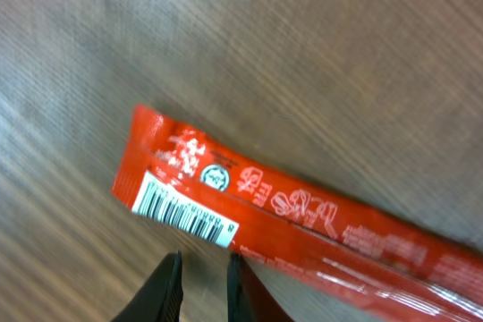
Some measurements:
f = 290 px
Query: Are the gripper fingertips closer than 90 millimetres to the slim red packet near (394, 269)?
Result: Yes
